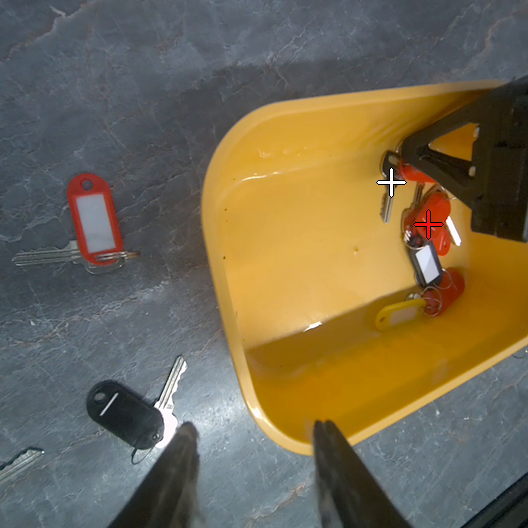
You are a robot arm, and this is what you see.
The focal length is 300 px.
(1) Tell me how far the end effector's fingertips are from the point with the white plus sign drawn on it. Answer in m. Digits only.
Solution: 0.209
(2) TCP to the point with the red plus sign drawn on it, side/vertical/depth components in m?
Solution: 0.139 right, 0.009 up, 0.163 forward
